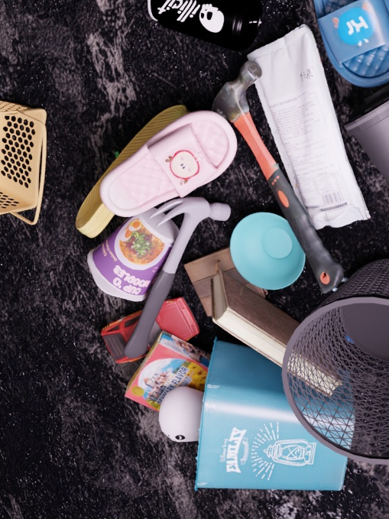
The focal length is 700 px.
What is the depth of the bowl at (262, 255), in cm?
107.4
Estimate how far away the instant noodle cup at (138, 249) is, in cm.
114.3
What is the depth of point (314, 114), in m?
0.951
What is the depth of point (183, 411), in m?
1.143
